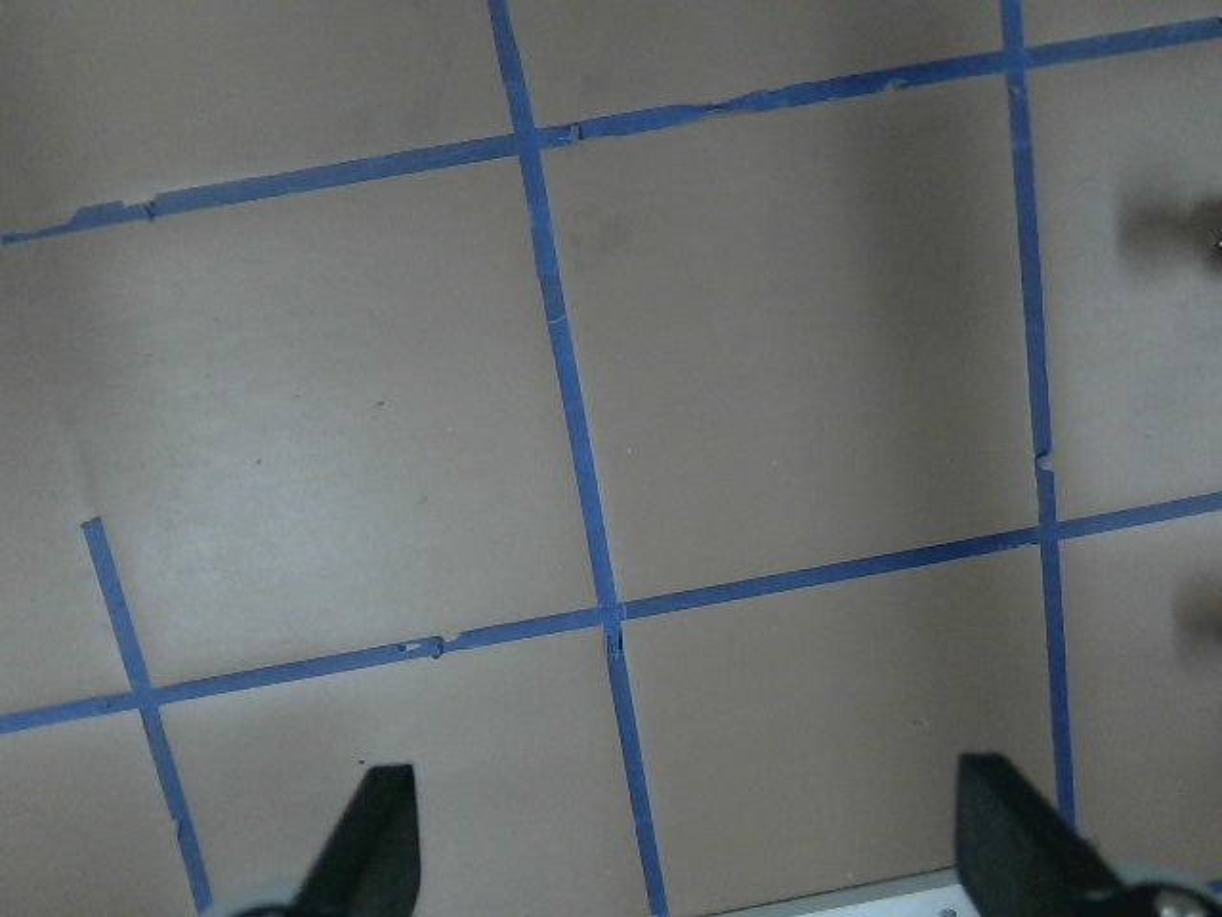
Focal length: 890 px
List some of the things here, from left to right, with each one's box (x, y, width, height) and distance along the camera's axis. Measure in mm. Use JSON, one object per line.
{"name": "blue tape", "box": [0, 136, 516, 109], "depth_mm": 419}
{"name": "blue tape", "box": [0, 693, 137, 43], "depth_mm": 462}
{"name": "blue tape", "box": [538, 53, 466, 94], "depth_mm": 424}
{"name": "blue tape", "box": [1001, 0, 76, 823], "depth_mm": 508}
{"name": "blue tape", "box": [1025, 17, 197, 50], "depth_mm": 427}
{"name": "blue tape", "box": [1060, 491, 162, 48], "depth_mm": 477}

